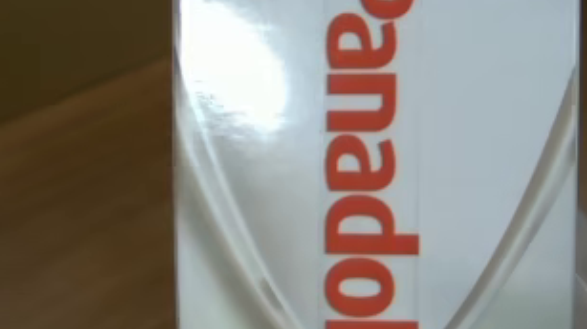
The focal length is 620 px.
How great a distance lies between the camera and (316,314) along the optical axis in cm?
7.1

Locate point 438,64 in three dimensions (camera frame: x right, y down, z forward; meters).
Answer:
(0.016, -0.011, 0.069)

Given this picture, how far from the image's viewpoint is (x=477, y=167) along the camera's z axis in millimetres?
68

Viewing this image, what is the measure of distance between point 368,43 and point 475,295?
0.102 feet

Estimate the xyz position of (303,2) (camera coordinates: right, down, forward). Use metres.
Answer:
(0.001, -0.018, 0.072)

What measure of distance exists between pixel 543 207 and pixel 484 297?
1.2 cm

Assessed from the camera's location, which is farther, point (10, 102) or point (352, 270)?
point (10, 102)

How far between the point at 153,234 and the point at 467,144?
1.294 feet

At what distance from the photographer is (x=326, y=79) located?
0.071m

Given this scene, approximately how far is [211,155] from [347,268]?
0.80 inches

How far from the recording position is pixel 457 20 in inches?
2.72

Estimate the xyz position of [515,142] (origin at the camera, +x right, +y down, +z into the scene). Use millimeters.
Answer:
(25, -3, 68)

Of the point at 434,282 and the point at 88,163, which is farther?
the point at 88,163

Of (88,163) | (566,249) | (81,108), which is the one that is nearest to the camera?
(566,249)

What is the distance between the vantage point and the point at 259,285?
7.2 cm

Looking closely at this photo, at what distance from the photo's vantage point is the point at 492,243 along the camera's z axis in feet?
0.223

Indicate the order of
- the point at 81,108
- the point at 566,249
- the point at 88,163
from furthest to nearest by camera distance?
1. the point at 81,108
2. the point at 88,163
3. the point at 566,249

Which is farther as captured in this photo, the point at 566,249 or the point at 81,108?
the point at 81,108

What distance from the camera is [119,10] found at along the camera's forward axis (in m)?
0.493

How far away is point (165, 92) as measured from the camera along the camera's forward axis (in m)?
0.519

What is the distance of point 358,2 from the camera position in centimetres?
7.1

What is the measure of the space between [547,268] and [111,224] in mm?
414
